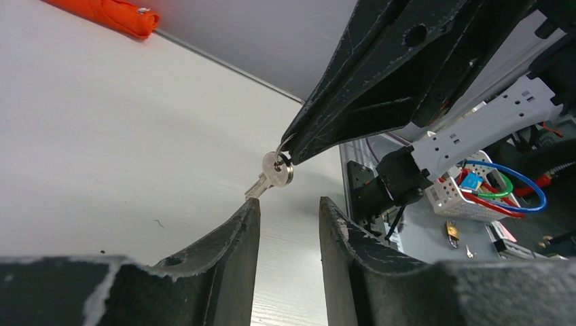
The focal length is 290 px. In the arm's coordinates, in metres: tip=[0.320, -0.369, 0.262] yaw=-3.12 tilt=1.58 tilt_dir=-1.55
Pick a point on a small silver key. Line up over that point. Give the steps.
Small silver key: pixel (276, 174)
Spot straight below the gripper: (184, 313)
Offset right in the image: about -0.007 m (as if seen from straight overhead; perspective puts the point's pixel right of the landing spot)
Offset up in the image: about 0.015 m
Image right, in the arm's axes = (cos(yaw), sin(yaw)) = (cos(-3.12), sin(-3.12)) = (-1.000, -0.022)
Image up, in the arm's axes = (-sin(yaw), cos(yaw)) = (0.022, -1.000)
Move = offset right * image right + offset up * image up = -0.007 * (-1.000, -0.022) + 0.015 * (0.022, -1.000) = (0.007, -0.015) m
Goal = tip + move = (0.320, -0.369) + (0.007, -0.015) = (0.327, -0.384) m
Length of the move = sqrt(0.007^2 + (-0.015)^2) = 0.017 m
Lined up before the move (within 0.02 m)? 0.017 < 0.02, so yes
